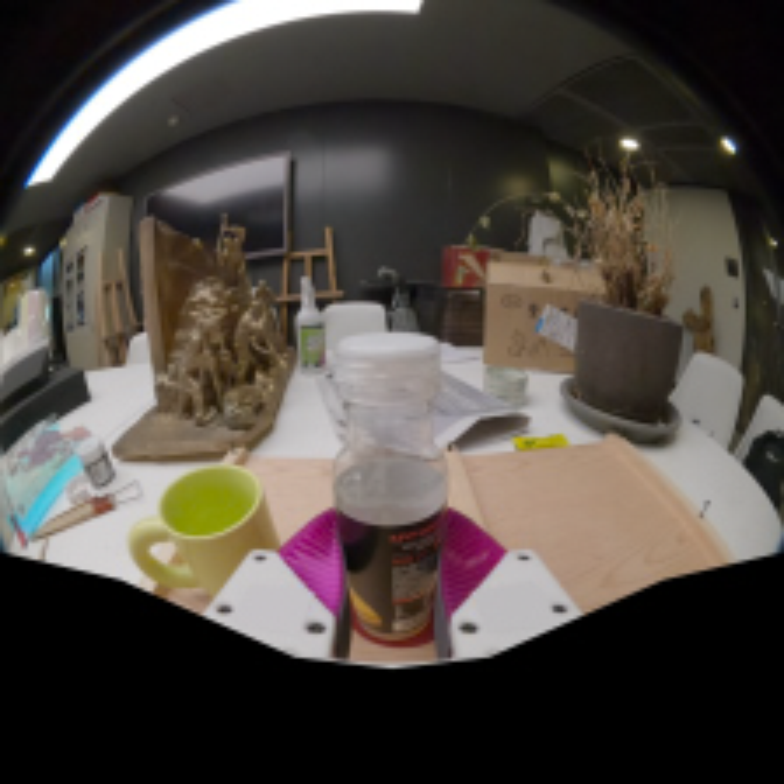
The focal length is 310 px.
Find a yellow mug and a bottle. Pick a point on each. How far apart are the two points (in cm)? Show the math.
Yellow mug: pixel (215, 516), depth: about 19.6 cm
Bottle: pixel (390, 470), depth: about 9.6 cm
Difference across the image: about 15.8 cm
Depth difference = 19.6 - 9.6 = 10.0 cm
Straight-line distance = sqrt(difference across the image^2 + depth difference^2) = sqrt(15.8^2 + 10.0^2) = 18.7 cm
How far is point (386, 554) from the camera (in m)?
0.101
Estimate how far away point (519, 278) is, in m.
0.691
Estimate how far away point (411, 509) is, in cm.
9.7
